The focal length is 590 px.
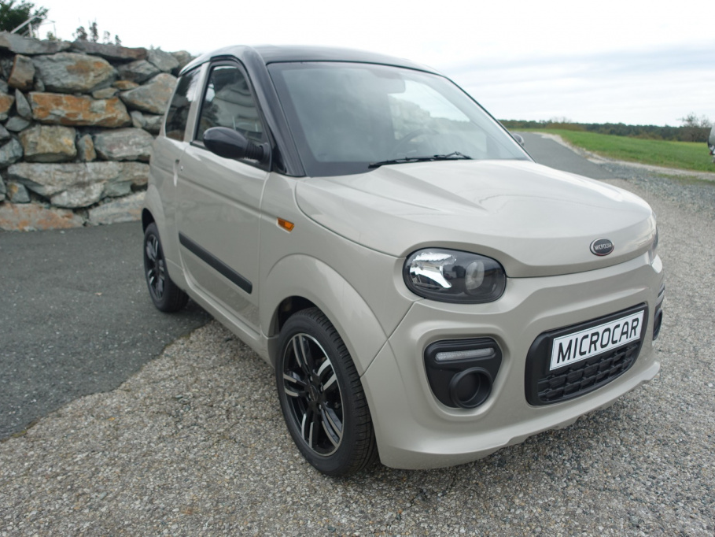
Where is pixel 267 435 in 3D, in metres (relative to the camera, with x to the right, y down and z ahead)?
(-0.44, 0.81, 2.88)

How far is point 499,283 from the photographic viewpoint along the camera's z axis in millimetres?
2043

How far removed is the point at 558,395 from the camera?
2.22 metres

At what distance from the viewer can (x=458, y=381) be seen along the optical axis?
2024 millimetres

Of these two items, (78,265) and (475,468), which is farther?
(78,265)

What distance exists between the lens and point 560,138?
25.5 metres

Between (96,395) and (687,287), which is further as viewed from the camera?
(687,287)

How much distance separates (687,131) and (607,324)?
104 feet

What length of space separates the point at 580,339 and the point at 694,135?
102ft

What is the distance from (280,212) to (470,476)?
1.40 meters

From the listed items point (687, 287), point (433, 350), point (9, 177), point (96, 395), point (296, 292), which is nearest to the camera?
point (433, 350)

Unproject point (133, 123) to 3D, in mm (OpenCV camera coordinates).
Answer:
(-3176, -2056, 8339)

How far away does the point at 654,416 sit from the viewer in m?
3.02

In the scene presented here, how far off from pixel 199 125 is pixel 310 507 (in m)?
2.42

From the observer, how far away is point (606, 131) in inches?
1435

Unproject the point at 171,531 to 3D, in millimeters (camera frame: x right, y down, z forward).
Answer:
(-701, 989, 2215)

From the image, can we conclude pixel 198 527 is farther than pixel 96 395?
No

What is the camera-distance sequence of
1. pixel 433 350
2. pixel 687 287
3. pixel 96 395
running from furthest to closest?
1. pixel 687 287
2. pixel 96 395
3. pixel 433 350

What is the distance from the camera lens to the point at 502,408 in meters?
2.11

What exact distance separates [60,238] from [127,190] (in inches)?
52.4

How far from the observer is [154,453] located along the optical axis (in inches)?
107

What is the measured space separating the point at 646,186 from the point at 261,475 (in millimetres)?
11032

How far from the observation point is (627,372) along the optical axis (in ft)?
8.12
